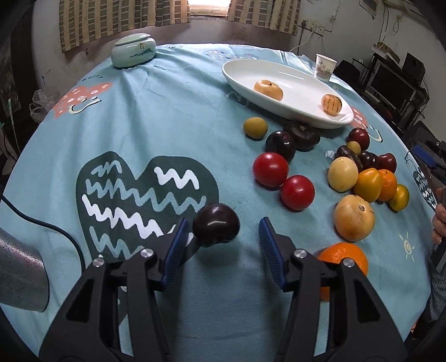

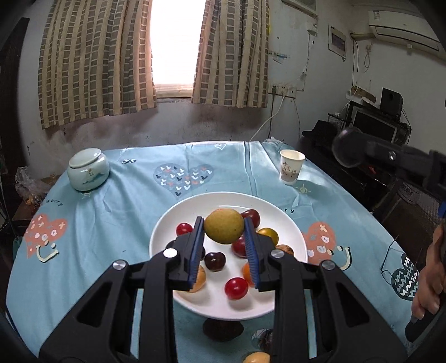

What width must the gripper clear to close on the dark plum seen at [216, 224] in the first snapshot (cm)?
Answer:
around 3.1 cm
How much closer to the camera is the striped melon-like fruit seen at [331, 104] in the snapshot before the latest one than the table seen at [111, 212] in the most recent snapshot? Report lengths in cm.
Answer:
7.6 cm
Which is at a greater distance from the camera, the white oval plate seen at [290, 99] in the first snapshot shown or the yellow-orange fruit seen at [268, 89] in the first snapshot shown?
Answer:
the white oval plate
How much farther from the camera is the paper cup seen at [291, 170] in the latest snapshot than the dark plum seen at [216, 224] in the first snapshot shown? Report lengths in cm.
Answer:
33.8 cm
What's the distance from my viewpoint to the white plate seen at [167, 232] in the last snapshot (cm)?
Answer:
around 27.6 cm
